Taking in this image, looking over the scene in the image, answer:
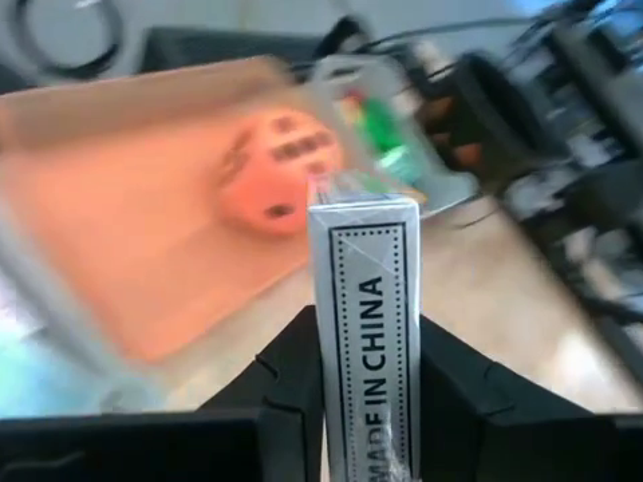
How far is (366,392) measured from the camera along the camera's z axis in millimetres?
73

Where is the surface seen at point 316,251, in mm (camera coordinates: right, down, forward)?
(-1, 2, 69)

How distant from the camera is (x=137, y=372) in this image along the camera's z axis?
228 millimetres

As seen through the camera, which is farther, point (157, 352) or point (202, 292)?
point (202, 292)

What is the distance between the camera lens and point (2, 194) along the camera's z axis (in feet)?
0.784

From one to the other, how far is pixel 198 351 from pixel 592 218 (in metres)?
0.593

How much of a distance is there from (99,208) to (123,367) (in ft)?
0.455

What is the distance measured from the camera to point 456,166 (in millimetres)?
525

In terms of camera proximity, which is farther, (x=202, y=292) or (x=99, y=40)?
(x=99, y=40)

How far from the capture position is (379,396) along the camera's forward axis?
0.240ft

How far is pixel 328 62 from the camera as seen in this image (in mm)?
458

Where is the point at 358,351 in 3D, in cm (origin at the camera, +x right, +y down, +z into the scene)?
(0.6, 1.8, 7.1)

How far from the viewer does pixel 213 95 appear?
39.8cm

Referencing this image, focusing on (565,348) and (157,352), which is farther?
(565,348)

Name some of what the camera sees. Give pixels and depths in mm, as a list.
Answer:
- thin white card box [367,268]: 69 mm

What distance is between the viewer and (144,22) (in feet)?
5.391

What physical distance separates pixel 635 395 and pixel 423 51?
667 mm

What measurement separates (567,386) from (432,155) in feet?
1.152
